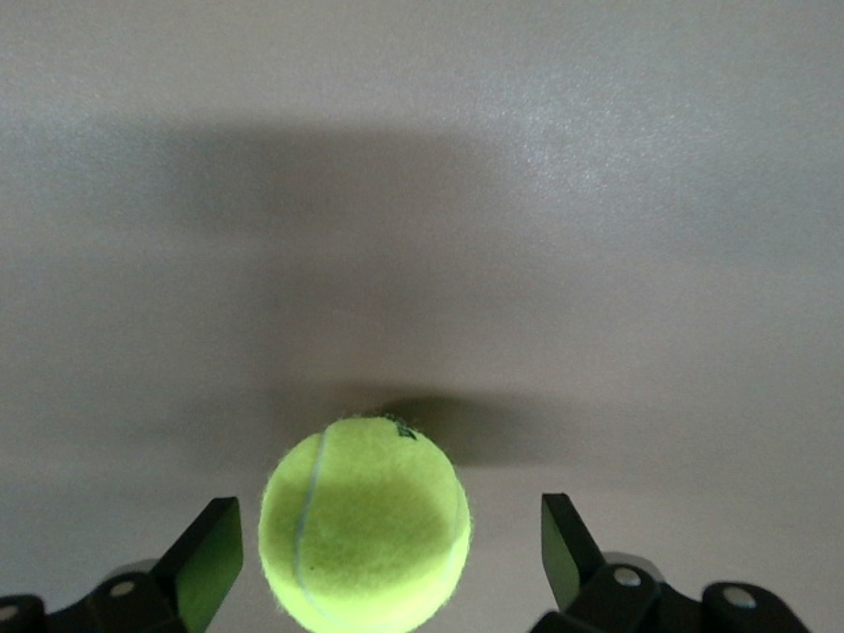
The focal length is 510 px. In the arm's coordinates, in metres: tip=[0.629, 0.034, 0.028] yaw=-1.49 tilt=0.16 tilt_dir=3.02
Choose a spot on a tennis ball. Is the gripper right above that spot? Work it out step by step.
Tennis ball: at (364, 528)
Spot straight below the gripper: (391, 504)
Error right in the image ≈ -0.005 m
Error up in the image ≈ 0.010 m, ignoring height (the point only appears below the landing spot because of the viewpoint)
Image right, in the arm's axes = (cos(yaw), sin(yaw)) = (cos(-1.49), sin(-1.49)) = (0.081, -0.997)
Image up, in the arm's axes = (-sin(yaw), cos(yaw)) = (0.997, 0.081)
Move = error right * image right + error up * image up = -0.005 * (0.081, -0.997) + 0.010 * (0.997, 0.081) = (0.010, 0.006) m
New position = tip + move = (0.629, 0.034) + (0.010, 0.006) = (0.639, 0.040) m
Length of the move = sqrt(0.010^2 + 0.006^2) = 0.012 m
Lined up (within 0.02 m)? 0.012 < 0.02, so yes
